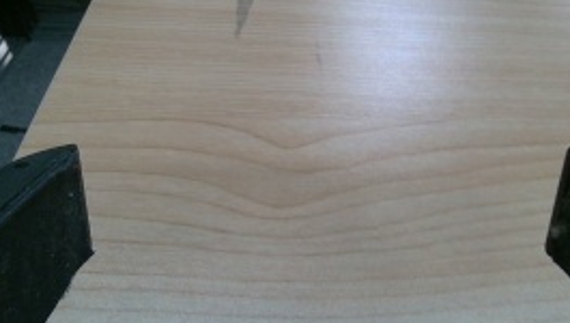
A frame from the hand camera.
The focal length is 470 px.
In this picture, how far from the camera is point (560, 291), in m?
0.138 meters.
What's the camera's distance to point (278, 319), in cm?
12.7 centimeters.
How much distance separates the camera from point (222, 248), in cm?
14.2 centimeters.
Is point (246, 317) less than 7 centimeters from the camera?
No.
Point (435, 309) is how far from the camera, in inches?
5.2 inches.
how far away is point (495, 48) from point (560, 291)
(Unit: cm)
12.1 centimeters.
